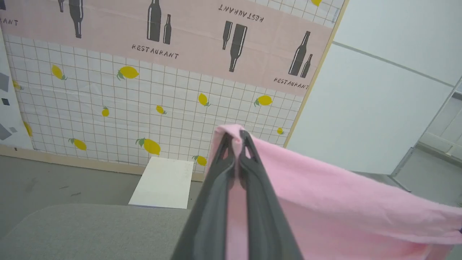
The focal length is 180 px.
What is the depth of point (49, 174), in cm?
83.0
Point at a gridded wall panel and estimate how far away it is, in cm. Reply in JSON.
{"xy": [108, 93], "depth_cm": 73.9}
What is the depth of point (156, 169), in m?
0.845
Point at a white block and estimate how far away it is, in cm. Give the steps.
Location: (162, 184)
Endpoints: (139, 180), (189, 187)
Apparent size = √((189 - 139)² + (187 - 180)²) = 50 px
Actual size ≈ 22.1 cm
Depth = focal length · actual size / apparent size = 180 · 22.1 / 50 = 79.6 cm
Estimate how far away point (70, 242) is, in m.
0.336
